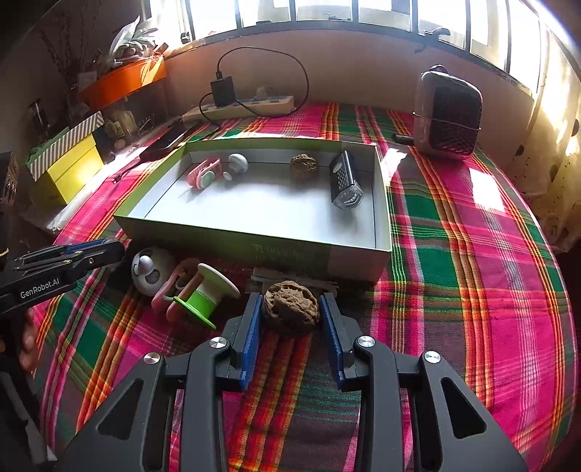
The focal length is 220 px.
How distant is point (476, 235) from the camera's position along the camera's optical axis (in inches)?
6.65

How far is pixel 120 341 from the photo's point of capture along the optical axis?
12.7 centimetres

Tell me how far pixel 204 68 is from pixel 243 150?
43.3cm

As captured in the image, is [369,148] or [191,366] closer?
[191,366]

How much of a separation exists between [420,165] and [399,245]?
0.531ft

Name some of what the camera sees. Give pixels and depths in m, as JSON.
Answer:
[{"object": "green box", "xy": [283, 251], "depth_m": 0.143}]

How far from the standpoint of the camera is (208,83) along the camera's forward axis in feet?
1.523

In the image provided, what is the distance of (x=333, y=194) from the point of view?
194 millimetres

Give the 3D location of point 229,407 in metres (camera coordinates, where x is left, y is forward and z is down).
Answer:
(0.035, 0.102, 0.097)

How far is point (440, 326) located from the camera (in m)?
0.122

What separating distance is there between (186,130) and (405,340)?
0.468 metres

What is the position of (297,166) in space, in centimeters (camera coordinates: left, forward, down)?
(-0.9, 21.7, -7.9)

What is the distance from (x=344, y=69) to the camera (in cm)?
38.7

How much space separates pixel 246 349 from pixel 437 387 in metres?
0.070

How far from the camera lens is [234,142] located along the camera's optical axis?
247mm

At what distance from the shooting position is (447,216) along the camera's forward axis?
0.617ft

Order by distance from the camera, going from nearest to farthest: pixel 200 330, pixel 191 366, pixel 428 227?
1. pixel 191 366
2. pixel 200 330
3. pixel 428 227

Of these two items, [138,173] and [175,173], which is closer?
[175,173]
